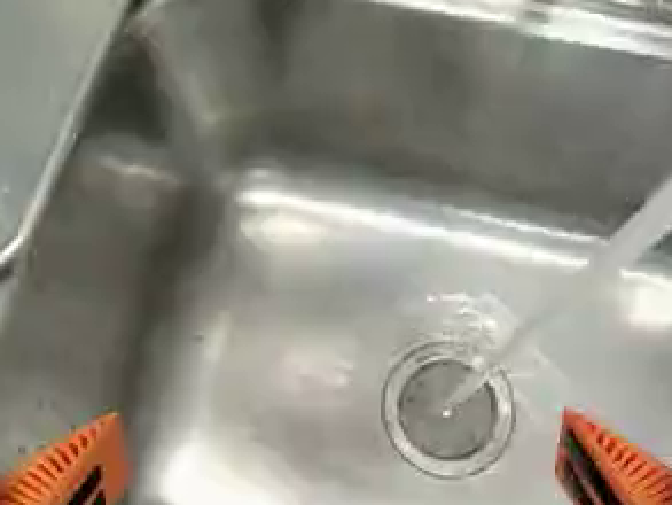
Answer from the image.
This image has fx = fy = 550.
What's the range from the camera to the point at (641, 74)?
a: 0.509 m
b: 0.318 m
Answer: b
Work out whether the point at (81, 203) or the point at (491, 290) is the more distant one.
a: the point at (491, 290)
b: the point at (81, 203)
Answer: a
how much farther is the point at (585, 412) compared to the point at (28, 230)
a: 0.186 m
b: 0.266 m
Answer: a
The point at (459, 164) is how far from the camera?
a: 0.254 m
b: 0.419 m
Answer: b
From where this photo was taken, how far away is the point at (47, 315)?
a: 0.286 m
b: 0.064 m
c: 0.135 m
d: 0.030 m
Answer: a
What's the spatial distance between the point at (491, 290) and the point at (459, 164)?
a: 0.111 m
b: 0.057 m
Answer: a
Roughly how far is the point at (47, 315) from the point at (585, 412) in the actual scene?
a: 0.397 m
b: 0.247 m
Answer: a
